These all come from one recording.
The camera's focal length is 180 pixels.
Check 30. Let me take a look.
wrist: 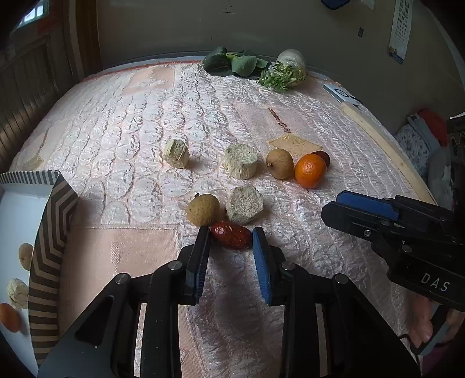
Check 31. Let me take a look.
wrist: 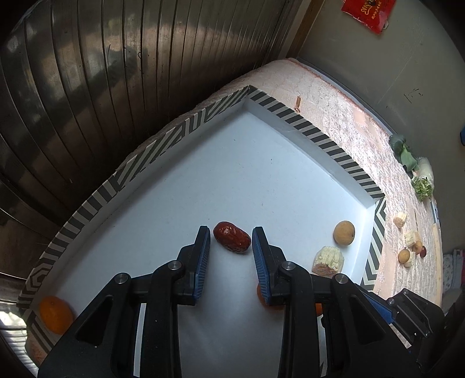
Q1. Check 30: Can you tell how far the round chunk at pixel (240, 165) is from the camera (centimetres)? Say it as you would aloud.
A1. Fifteen centimetres

